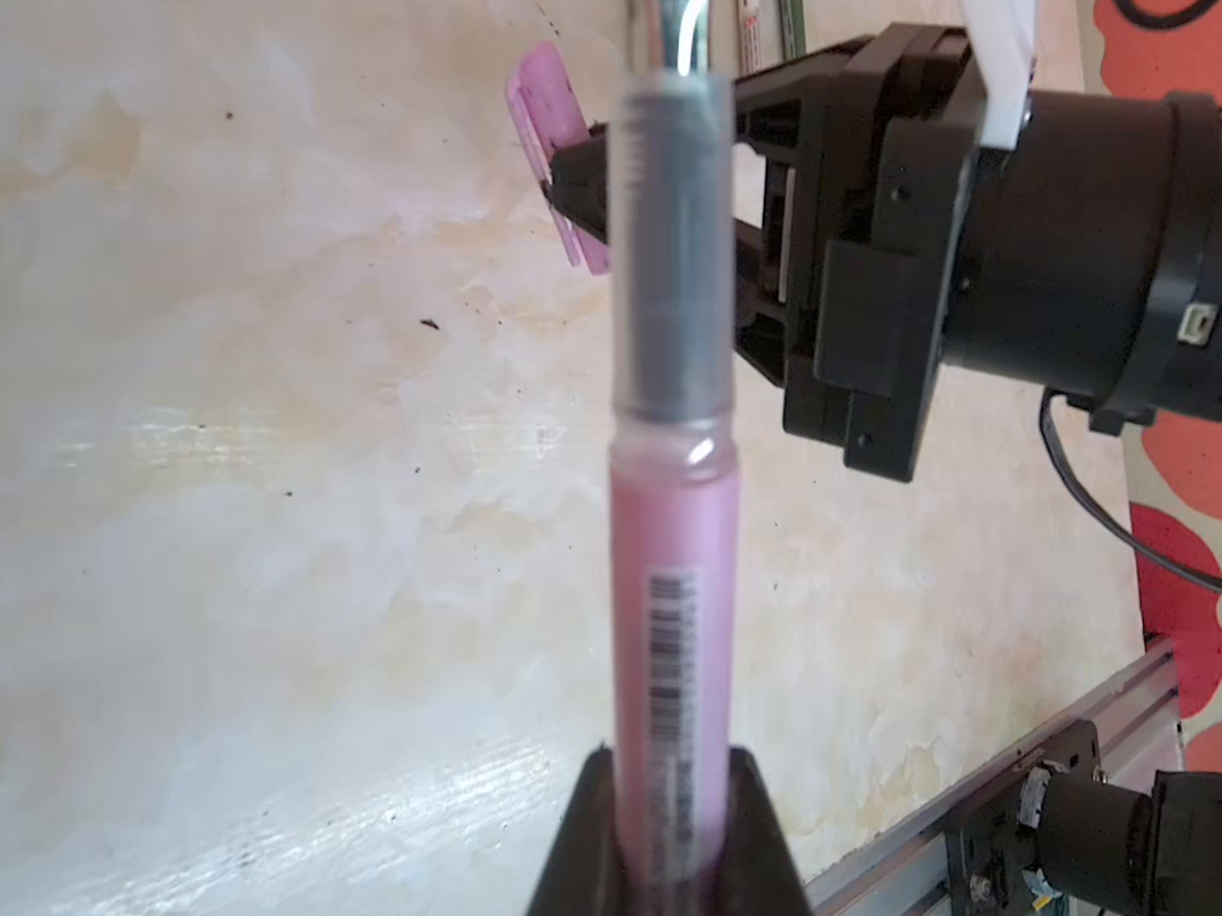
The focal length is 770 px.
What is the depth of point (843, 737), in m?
0.376
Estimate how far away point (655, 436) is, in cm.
6.3
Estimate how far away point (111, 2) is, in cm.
20.7
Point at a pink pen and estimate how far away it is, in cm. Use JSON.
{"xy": [685, 514], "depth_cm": 6.4}
